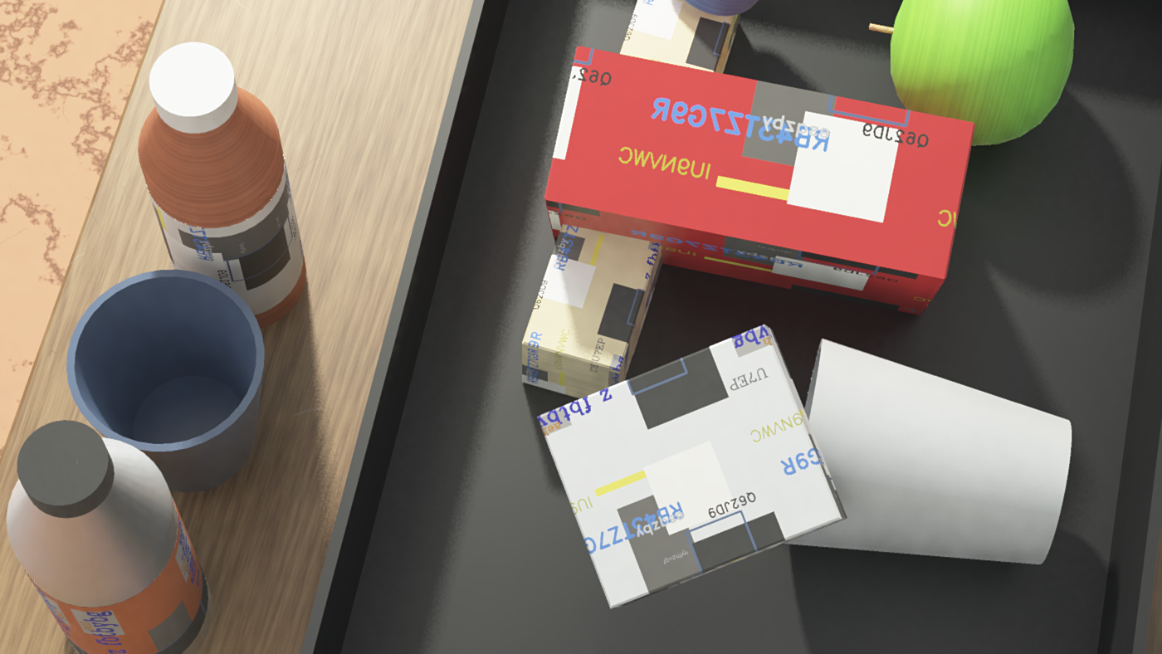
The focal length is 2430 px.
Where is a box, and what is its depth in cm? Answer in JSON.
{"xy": [760, 178], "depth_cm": 94.0}
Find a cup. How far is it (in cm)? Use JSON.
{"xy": [172, 373], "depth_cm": 99.4}
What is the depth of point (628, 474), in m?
0.891
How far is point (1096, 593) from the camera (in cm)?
97.1
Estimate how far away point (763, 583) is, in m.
0.970
